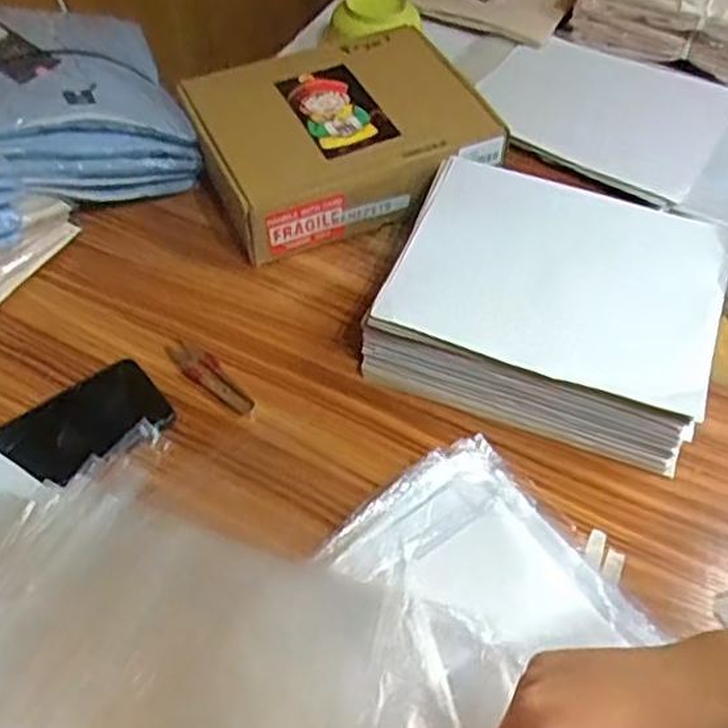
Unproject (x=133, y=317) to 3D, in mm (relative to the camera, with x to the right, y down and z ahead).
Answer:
(-204, -41, 688)

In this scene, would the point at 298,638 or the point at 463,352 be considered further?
the point at 463,352

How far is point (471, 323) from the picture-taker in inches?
23.40

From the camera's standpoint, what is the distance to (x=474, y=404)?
0.623m

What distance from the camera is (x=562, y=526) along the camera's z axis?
22.31 inches

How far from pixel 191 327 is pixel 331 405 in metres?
0.147

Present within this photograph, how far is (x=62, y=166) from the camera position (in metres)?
0.694

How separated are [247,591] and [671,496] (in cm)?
32.6

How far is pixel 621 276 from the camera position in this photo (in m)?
0.623

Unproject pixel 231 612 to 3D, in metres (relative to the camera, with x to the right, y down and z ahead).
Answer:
(-0.085, 0.159, 0.497)

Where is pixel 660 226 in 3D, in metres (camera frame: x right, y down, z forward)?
(0.247, -0.115, 0.648)

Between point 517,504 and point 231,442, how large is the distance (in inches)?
8.84

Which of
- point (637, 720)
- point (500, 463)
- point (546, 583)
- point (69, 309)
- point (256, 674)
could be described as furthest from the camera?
point (69, 309)

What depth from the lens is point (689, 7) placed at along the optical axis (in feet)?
2.746

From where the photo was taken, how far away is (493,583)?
51.5 cm

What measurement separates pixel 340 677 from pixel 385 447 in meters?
0.190

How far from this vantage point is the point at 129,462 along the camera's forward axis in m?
0.558

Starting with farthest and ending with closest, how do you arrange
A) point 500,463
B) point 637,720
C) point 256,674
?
point 500,463 > point 256,674 > point 637,720

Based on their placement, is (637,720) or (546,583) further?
(546,583)

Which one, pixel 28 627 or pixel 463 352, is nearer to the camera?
pixel 28 627

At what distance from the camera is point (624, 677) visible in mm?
374

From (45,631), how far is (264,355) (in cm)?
27.4

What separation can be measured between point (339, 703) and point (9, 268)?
46.8cm
